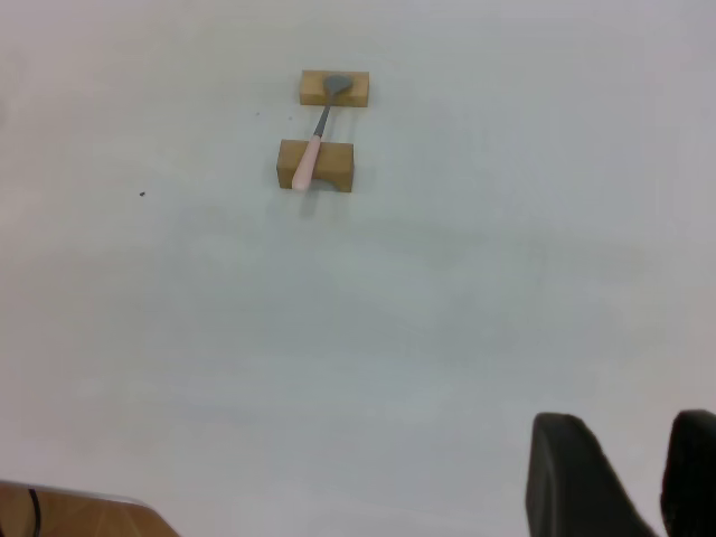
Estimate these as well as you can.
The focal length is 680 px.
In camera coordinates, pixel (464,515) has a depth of 438 millimeters.
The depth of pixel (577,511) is 90 millimeters.
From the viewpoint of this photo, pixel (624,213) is 550 millimeters away.
